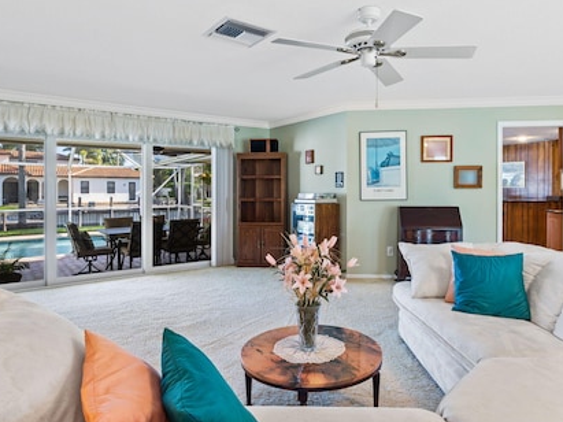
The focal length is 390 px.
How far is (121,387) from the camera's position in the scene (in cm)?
102

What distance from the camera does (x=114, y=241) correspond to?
6.01 metres

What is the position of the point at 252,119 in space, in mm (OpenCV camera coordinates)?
(-455, -1510, 6483)

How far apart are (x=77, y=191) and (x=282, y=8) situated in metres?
4.45

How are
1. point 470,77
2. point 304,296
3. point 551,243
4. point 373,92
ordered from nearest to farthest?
1. point 304,296
2. point 470,77
3. point 373,92
4. point 551,243

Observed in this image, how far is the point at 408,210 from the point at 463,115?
147 centimetres

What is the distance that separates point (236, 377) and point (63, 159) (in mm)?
4230

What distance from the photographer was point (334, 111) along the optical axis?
17.8 ft

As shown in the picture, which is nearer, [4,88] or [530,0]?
[530,0]

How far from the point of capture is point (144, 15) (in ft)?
8.76

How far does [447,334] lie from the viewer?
2248 millimetres

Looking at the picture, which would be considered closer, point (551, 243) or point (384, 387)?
point (384, 387)

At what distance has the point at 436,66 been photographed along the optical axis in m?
3.65

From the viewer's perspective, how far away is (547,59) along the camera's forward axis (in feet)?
11.1

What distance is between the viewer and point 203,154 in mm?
6639

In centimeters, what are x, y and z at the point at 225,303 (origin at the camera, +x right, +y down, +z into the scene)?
(-59, 100, 433)

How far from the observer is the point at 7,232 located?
5306 millimetres

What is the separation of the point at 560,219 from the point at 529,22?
12.9 ft

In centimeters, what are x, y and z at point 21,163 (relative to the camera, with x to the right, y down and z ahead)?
(-331, -61, 525)

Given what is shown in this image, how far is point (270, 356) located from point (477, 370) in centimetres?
101

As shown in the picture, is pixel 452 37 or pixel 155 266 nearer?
pixel 452 37

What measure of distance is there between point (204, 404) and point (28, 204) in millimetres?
5291

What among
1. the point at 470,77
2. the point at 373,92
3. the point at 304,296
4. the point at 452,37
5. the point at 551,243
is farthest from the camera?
the point at 551,243
